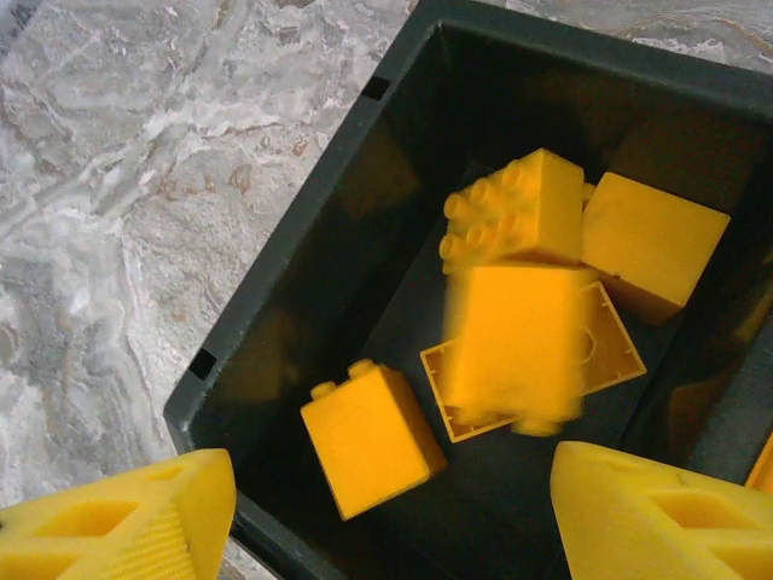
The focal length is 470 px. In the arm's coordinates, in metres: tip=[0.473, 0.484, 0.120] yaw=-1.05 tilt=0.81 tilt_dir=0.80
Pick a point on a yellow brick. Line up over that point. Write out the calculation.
Yellow brick: pixel (377, 450)
Spot straight below the gripper: (461, 460)
Error right in the image ~ -0.022 m
Error up in the image ~ 0.004 m
Image right, in the arm's axes = (cos(yaw), sin(yaw)) = (cos(-1.05), sin(-1.05)) = (0.498, -0.867)
Image up, in the arm's axes = (-sin(yaw), cos(yaw)) = (0.867, 0.498)
Move = error right * image right + error up * image up = -0.022 * (0.498, -0.867) + 0.004 * (0.867, 0.498) = (-0.007, 0.021) m
New position = tip + move = (0.473, 0.484) + (-0.007, 0.021) = (0.466, 0.505) m
Length of the move = sqrt((-0.007)**2 + 0.021**2) = 0.022 m
Lined up to begin with (within 0.02 m)? 0.022 >= 0.02, so no
